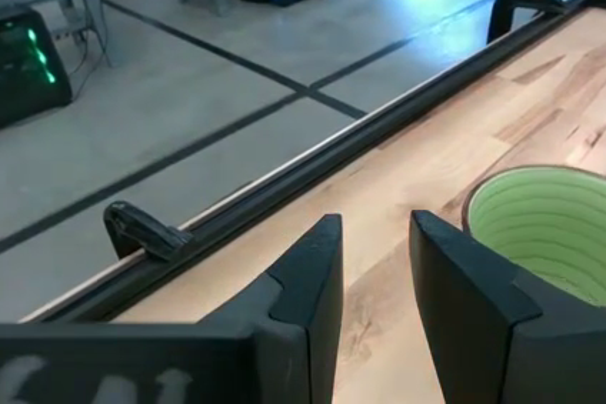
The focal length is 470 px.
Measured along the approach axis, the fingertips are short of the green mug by 11.2 centimetres.
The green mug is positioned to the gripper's right.
